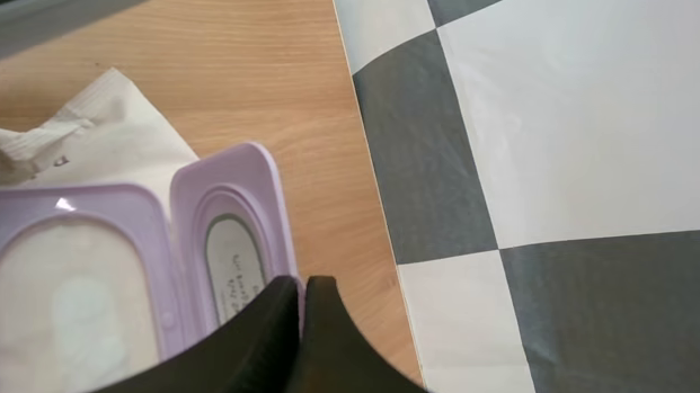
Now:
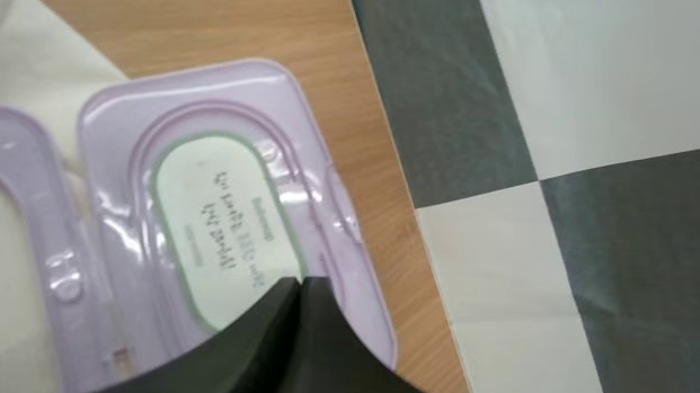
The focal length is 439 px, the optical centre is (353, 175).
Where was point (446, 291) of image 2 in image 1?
[419, 338]
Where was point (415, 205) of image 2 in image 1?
[397, 261]
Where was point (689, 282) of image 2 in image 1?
[608, 338]
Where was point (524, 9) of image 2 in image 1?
[492, 115]
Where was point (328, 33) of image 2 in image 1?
[335, 115]
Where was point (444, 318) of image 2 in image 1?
[416, 362]
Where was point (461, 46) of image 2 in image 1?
[442, 136]
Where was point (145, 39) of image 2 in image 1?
[195, 118]
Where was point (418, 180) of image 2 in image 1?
[401, 241]
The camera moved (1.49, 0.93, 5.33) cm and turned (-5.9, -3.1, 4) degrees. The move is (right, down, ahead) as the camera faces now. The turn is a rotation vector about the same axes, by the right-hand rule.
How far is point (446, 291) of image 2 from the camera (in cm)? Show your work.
Same point in image 1: (419, 338)
Lens distortion: small
Without the rotation = (419, 338) rotated by (5.9, 3.1, -4) degrees = (450, 284)
Shift in y = 284 - 291 = -7 px, too small to triangulate
Estimated depth: about 28.5 cm
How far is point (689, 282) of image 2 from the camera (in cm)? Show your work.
Same point in image 1: (608, 338)
Lens distortion: small
Without the rotation = (608, 338) rotated by (5.9, 3.1, -4) degrees = (642, 274)
Shift in x = 642 - 689 = -47 px
Pixels from centre = 642 - 353 = 289 px
Depth = (focal length * move right - pixels from centre * move ahead) / shift = (439 * 1.49 - 289 * 5.33) / (-47) = (654.11 - 1540.37) / (-47) = -886.26 / (-47) = 18.9 cm
